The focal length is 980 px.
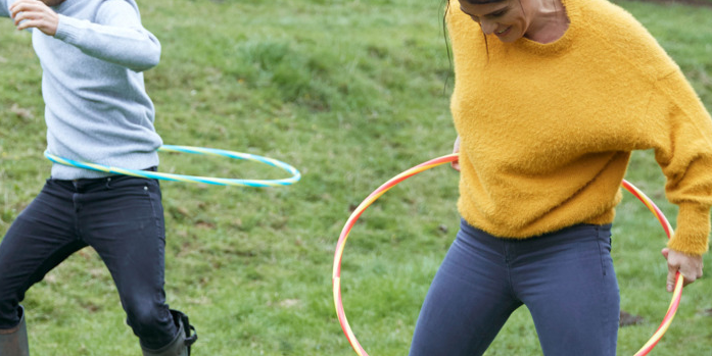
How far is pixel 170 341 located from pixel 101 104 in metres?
1.08

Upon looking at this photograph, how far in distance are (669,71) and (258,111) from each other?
746cm

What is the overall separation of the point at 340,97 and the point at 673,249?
26.8 feet

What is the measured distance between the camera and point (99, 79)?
154 inches

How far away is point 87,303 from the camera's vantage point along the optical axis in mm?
6537

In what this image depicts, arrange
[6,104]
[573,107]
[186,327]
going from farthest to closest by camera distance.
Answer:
[6,104] > [186,327] > [573,107]

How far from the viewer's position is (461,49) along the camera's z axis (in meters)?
3.09

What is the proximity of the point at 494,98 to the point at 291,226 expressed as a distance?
5.57 m

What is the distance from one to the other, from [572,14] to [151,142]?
1951mm

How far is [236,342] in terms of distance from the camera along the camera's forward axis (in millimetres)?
6114

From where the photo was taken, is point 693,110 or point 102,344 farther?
point 102,344

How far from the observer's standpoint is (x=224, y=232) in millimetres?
7944

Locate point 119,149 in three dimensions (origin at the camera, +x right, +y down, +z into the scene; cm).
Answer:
(-97, -12, 396)

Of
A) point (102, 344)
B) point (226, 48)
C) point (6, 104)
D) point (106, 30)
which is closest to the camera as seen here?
point (106, 30)

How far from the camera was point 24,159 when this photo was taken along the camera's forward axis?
7825 millimetres

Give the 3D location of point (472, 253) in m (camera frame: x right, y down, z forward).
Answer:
(0.35, 0.23, 3.09)

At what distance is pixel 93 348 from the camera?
5757 millimetres

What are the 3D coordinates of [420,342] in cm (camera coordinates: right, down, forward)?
(20, 52, 316)

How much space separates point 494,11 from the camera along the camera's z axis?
273 cm

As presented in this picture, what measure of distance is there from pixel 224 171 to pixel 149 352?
499 centimetres

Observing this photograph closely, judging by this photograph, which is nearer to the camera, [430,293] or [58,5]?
[430,293]

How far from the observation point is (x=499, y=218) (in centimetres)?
296

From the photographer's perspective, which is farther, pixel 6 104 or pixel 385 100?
pixel 385 100
